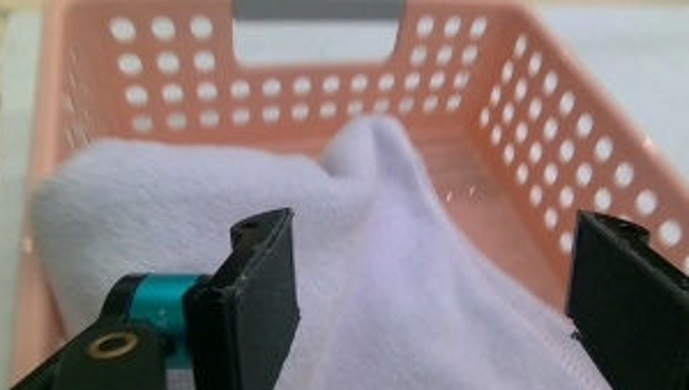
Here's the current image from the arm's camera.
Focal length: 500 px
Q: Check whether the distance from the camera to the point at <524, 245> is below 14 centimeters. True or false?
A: False
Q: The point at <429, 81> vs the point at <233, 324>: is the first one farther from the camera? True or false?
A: True
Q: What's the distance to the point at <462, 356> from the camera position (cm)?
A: Roughly 19.6 centimeters
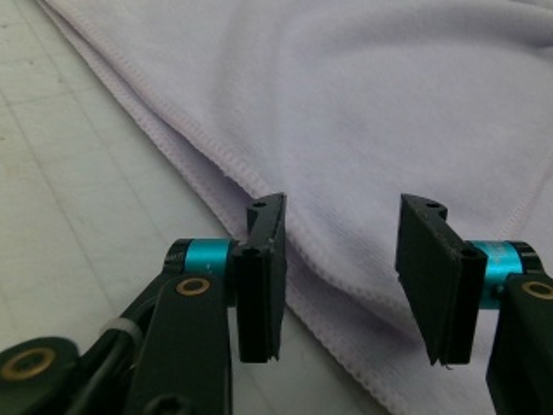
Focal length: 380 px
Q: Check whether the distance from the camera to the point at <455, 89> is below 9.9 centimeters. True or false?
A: False
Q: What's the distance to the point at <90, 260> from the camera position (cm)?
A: Roughly 11.0 centimeters
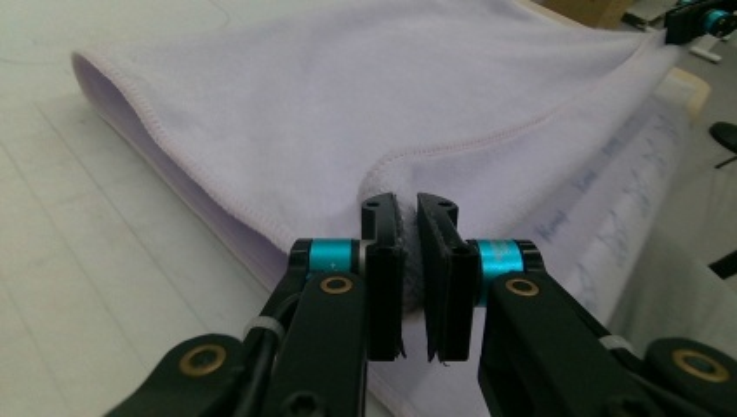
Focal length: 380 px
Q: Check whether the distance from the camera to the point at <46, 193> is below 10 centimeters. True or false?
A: False
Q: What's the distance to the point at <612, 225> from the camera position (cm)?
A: Roughly 20.1 centimeters
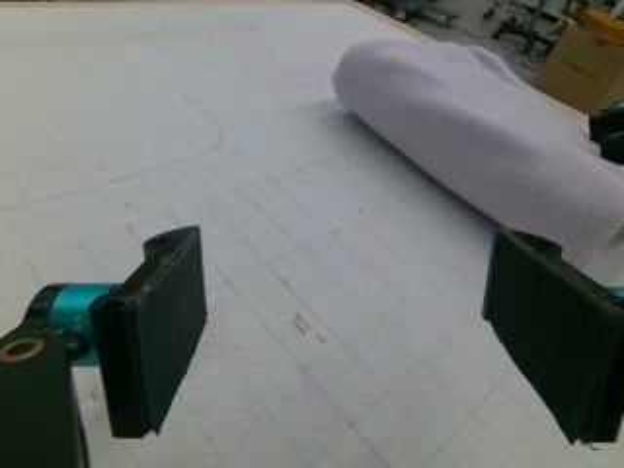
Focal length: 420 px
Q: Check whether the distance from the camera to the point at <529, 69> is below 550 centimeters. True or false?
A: True
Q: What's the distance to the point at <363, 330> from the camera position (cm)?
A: Roughly 16.8 centimeters
